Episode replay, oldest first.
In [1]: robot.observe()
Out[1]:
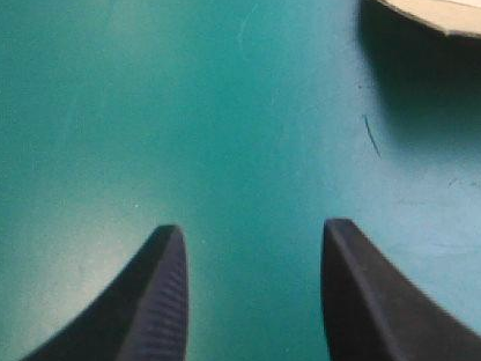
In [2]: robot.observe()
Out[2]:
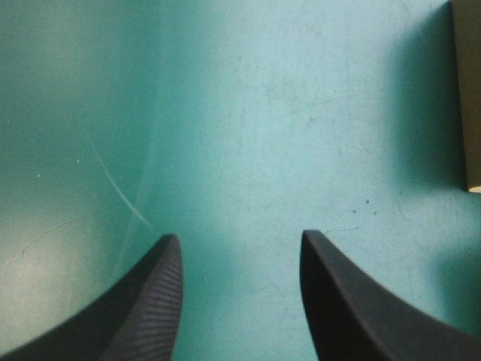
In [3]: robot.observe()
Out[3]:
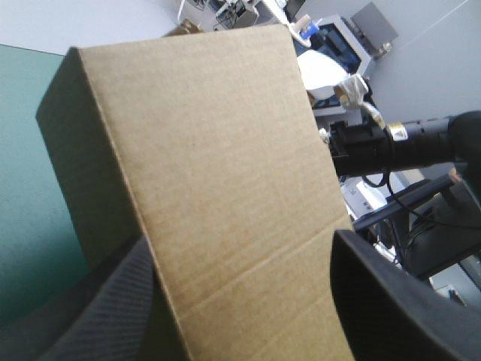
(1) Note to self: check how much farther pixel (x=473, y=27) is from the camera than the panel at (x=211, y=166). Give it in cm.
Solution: 142.6 cm
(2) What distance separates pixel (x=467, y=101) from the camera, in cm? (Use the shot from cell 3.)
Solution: 162.1 cm
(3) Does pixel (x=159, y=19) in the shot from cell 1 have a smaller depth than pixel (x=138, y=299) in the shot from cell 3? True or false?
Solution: False
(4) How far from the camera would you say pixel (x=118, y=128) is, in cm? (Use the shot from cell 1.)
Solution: 26.7 cm
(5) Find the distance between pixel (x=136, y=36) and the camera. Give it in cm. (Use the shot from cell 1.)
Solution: 27.4 cm
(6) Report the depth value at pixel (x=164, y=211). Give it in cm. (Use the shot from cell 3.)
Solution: 12.2 cm
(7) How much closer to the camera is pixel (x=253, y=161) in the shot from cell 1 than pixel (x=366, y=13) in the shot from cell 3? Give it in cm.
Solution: 147.4 cm
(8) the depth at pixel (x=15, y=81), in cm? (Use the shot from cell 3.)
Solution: 43.6 cm
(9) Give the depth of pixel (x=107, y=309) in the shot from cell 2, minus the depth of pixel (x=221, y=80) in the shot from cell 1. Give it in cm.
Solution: -18.6 cm
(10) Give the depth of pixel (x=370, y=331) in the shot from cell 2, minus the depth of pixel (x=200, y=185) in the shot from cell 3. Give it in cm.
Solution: -6.6 cm
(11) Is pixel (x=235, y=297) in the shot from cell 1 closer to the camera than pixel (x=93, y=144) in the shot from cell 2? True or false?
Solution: True
